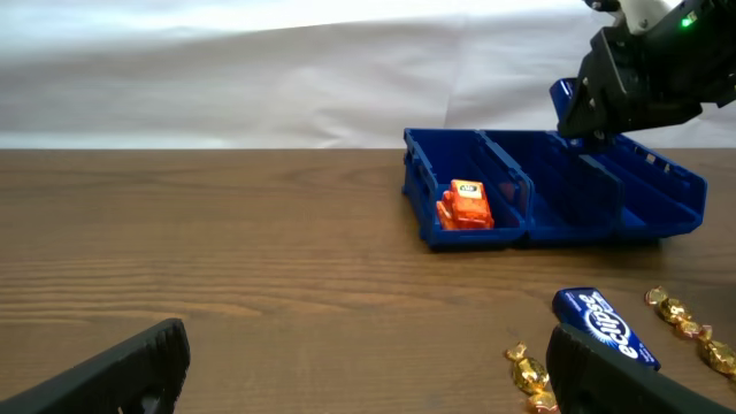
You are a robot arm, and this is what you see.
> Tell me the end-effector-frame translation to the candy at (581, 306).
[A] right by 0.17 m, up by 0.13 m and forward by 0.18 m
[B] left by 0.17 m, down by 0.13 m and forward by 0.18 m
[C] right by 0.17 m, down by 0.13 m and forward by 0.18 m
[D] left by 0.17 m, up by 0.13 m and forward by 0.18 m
C
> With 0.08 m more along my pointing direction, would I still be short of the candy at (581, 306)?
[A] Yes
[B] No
A
